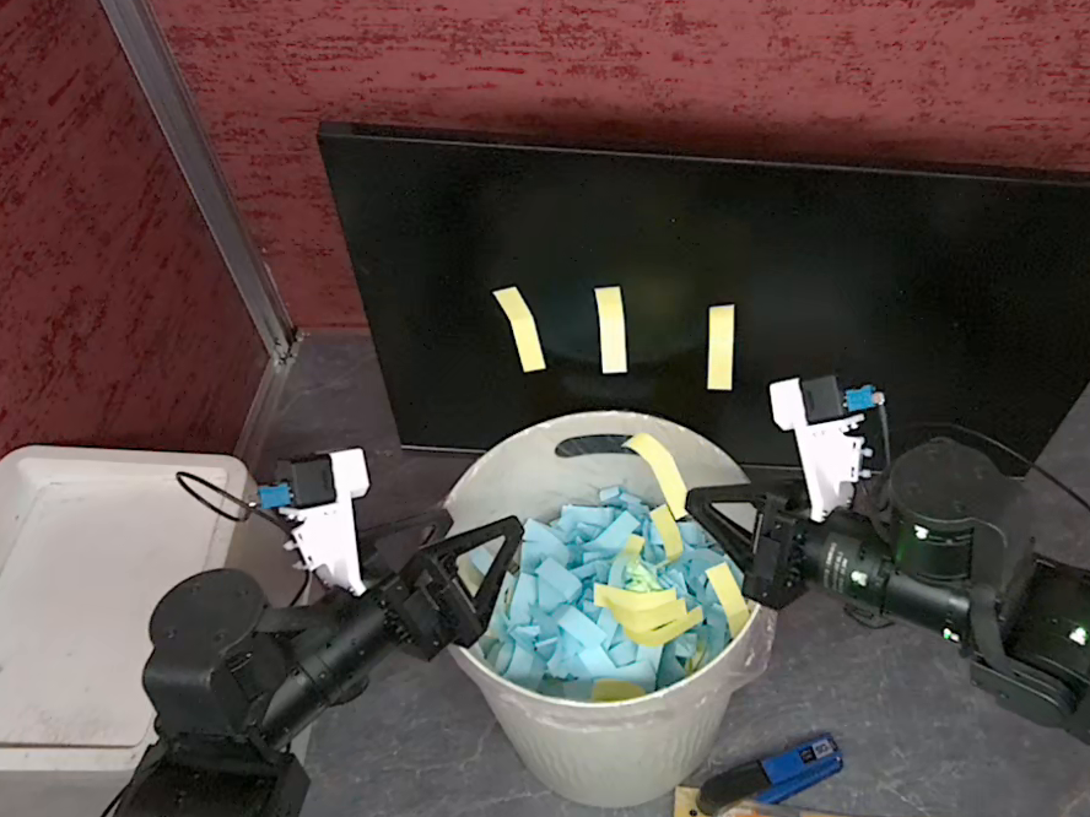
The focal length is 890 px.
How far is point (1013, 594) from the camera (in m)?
0.475
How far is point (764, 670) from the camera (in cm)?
67.4
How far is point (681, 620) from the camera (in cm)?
71.1
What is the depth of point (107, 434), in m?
0.893
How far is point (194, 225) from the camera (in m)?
1.071
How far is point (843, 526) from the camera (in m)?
0.550
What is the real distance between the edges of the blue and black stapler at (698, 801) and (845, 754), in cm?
15.1
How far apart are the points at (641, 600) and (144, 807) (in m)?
0.372
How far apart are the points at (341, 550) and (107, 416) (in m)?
0.508
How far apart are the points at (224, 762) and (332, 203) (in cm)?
36.9
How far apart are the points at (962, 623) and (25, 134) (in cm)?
86.1
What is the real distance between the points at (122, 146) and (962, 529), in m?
0.913
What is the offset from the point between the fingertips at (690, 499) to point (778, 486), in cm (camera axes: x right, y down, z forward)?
5.5, -1.4, -5.5
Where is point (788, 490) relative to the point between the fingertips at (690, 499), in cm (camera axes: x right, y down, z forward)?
6.2, -1.2, -5.6
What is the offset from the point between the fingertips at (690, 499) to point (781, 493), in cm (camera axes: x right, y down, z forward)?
5.6, -1.0, -6.3
